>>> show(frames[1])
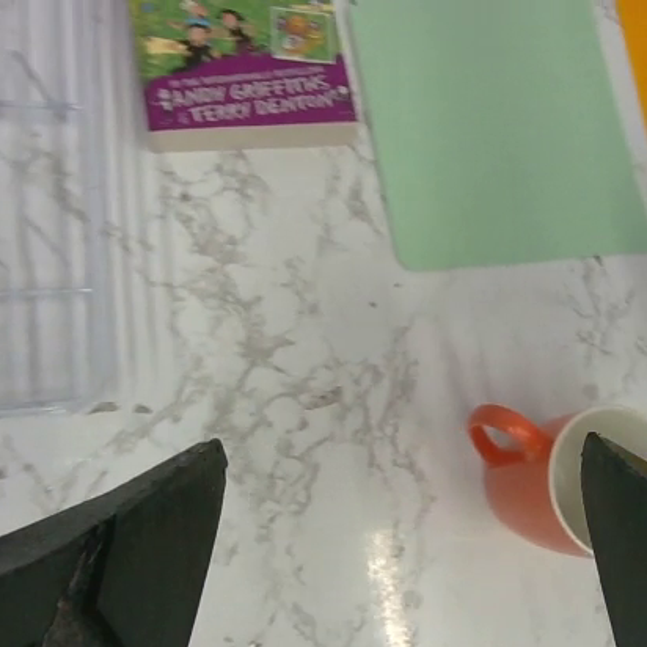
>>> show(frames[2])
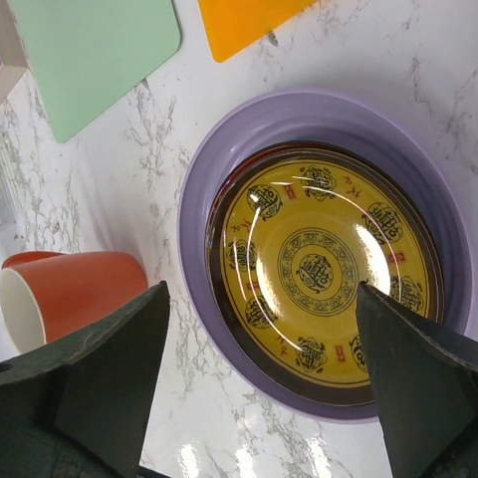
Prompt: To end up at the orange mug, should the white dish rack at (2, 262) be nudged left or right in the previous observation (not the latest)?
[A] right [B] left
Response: [A] right

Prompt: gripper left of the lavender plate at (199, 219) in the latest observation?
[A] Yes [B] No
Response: [B] No

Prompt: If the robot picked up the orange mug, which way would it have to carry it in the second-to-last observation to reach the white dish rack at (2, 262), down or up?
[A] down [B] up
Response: [B] up

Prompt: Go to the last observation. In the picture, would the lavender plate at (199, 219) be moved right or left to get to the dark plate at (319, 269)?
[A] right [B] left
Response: [A] right

